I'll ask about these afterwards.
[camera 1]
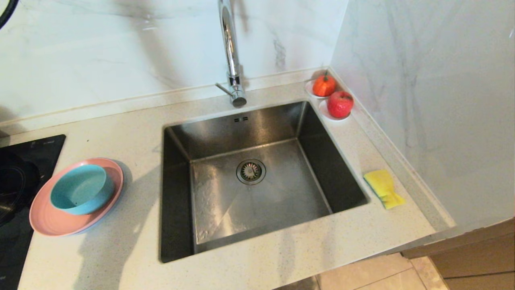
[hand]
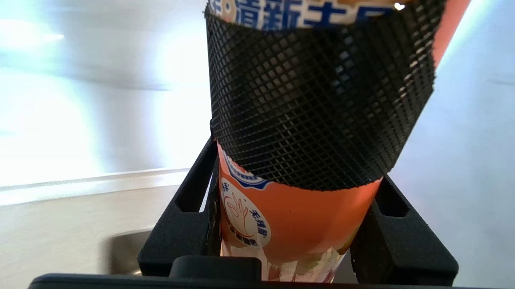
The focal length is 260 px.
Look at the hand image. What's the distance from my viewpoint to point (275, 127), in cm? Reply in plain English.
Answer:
The depth is 6.3 centimeters.
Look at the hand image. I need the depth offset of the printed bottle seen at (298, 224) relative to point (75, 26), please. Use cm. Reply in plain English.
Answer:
Looks like -23.6 centimeters.
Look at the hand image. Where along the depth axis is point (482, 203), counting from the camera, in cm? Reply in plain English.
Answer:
Estimated at 47.3 centimeters.
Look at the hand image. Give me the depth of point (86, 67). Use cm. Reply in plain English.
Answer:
Roughly 35.3 centimeters from the viewpoint.
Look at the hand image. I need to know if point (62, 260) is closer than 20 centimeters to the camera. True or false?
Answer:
false
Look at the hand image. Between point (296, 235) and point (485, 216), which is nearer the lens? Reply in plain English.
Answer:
Point (296, 235), I think.
